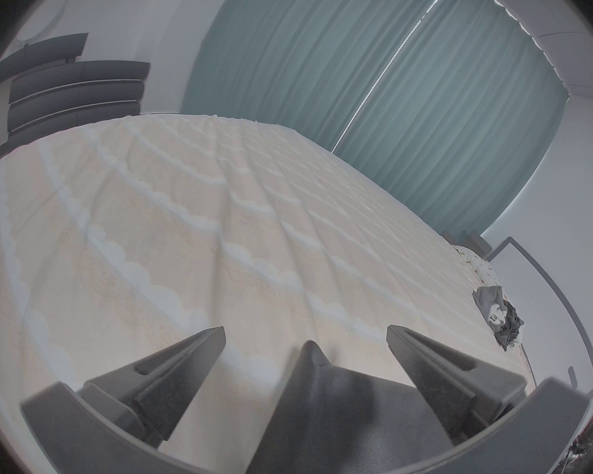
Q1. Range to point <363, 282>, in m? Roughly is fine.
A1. 0.21 m

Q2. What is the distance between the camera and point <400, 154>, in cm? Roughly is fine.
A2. 123 cm

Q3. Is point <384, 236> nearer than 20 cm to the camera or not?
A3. Nope

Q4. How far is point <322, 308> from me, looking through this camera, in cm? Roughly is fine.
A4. 15 cm

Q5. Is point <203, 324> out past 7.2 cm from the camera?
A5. Yep

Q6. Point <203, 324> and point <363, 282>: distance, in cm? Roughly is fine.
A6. 18 cm

